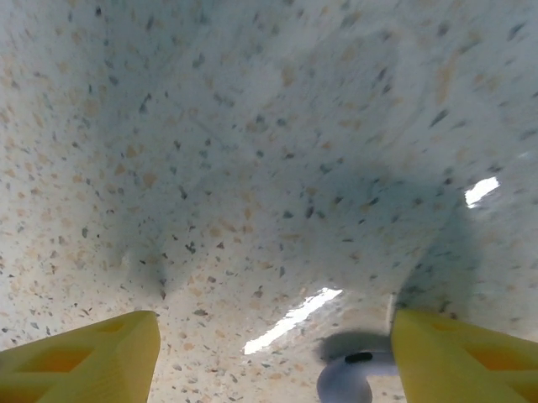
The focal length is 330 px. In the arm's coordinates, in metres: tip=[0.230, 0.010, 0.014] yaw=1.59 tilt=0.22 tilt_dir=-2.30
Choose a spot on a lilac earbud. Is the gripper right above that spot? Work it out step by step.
Lilac earbud: pixel (342, 384)
Where the gripper would land: (277, 315)
Gap right in the picture ≈ 0.020 m
Gap up in the picture ≈ -0.016 m
Picture right, in the arm's axes = (cos(yaw), sin(yaw)) = (cos(1.59), sin(1.59)) = (-0.019, 1.000)
Picture up, in the arm's axes = (-sin(yaw), cos(yaw)) = (-1.000, -0.019)
Move = gap right × picture right + gap up × picture up = 0.020 × (-0.019, 1.000) + (-0.016) × (-1.000, -0.019) = (0.016, 0.020) m
Goal = tip + move = (0.230, 0.010) + (0.016, 0.020) = (0.246, 0.030) m
Length of the move = √(0.016² + 0.020²) = 0.026 m
Lined up (within 0.02 m)? 0.026 ≥ 0.02, so no
